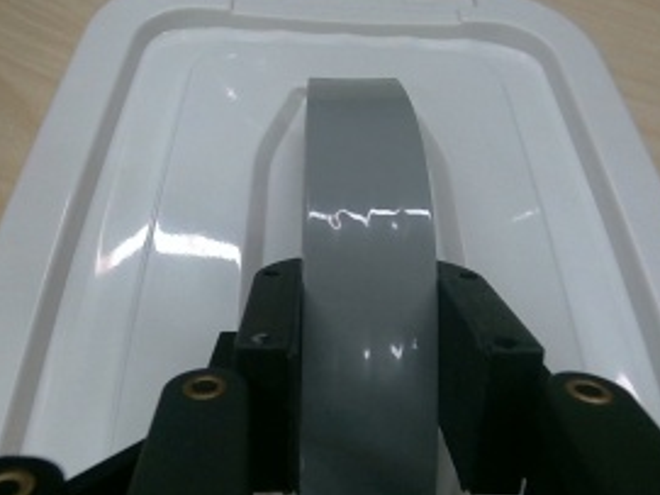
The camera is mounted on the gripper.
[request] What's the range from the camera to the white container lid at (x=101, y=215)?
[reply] 14.9cm.
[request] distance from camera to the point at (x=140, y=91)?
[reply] 17.4cm.
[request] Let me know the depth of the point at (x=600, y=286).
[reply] 14.8cm.
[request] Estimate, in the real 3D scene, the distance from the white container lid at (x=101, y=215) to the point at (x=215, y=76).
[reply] 6.2cm.
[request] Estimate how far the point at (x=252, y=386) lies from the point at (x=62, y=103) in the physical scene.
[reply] 13.1cm.
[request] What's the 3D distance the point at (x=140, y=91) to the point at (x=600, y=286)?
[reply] 15.3cm.
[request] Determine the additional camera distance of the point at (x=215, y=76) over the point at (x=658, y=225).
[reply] 2.3cm.
